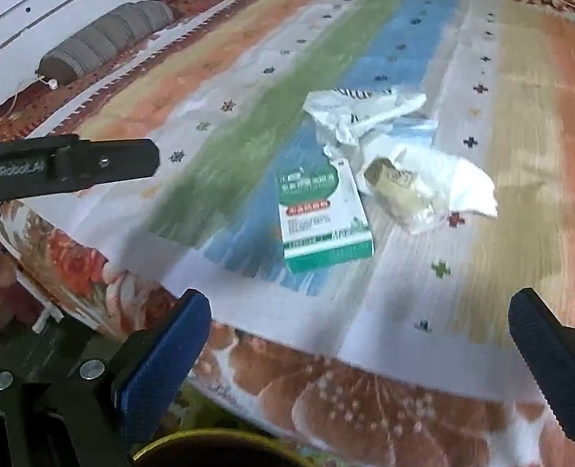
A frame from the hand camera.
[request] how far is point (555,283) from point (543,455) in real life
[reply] approximately 13.7 cm
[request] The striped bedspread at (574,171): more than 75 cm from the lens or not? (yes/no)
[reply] no
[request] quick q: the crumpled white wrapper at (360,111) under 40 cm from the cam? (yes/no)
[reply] yes
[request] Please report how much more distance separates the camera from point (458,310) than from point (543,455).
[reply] approximately 7.8 cm
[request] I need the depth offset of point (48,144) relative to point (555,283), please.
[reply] approximately -12.1 cm
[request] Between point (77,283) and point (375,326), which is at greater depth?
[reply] point (77,283)
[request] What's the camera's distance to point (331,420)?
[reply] approximately 24.0 cm
